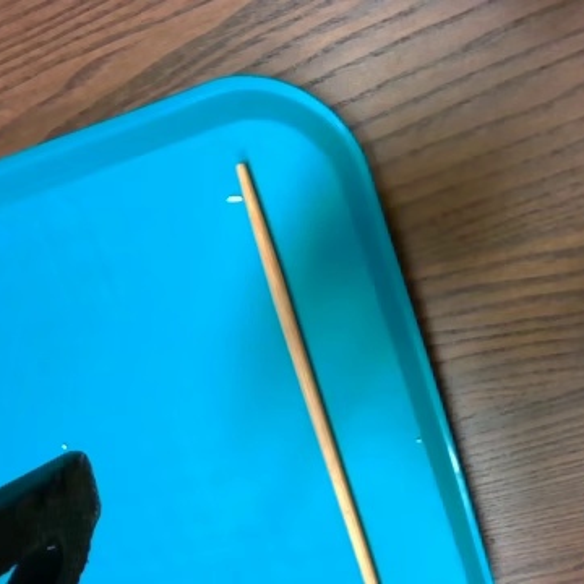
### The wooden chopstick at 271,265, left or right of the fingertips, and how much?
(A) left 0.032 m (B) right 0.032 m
A

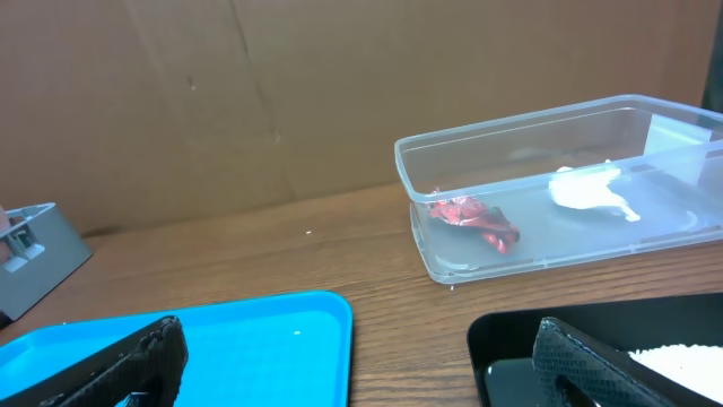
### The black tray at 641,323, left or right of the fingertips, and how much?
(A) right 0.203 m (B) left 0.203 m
A

